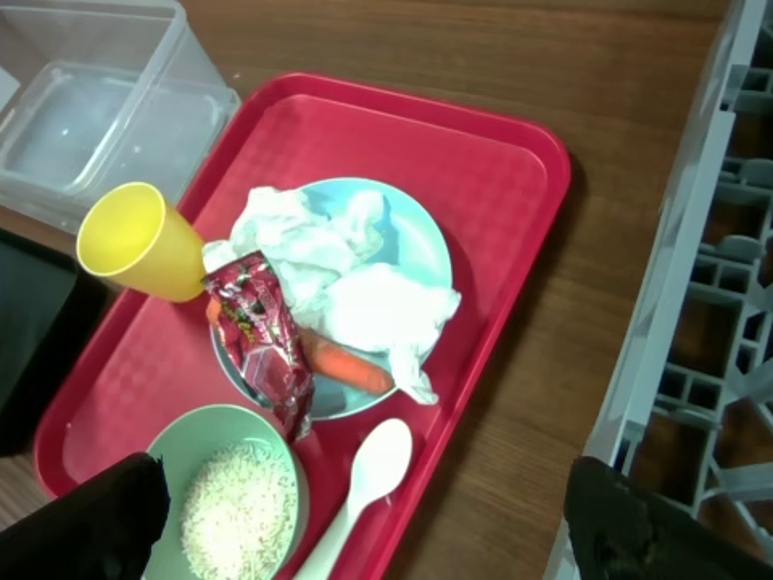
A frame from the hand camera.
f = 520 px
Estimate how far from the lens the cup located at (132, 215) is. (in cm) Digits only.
40.4
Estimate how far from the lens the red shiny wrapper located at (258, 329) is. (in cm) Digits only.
35.5
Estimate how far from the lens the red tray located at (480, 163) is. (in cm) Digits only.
39.8
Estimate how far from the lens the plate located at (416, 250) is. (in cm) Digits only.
37.7
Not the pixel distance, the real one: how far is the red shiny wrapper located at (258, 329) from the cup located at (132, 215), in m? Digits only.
0.145
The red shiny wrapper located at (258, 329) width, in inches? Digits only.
1.9
